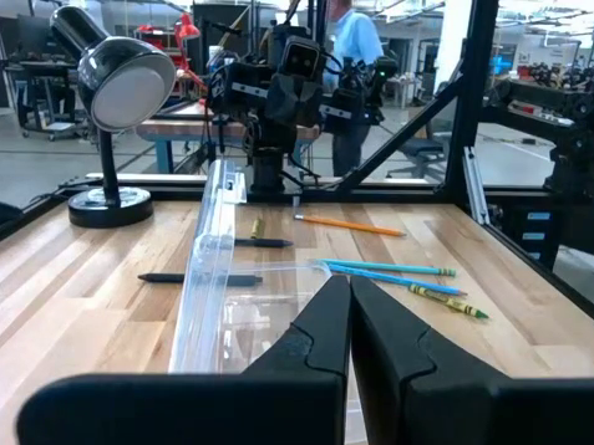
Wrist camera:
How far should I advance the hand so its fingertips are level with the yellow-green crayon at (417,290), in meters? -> 0.319 m
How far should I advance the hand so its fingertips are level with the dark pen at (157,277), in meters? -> 0.328 m
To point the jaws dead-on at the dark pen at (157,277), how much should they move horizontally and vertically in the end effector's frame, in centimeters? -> Left: 19.9 cm and down: 16.3 cm
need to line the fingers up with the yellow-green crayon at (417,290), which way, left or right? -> Right
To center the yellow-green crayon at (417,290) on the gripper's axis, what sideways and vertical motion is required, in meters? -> Right: 0.106 m and down: 0.173 m
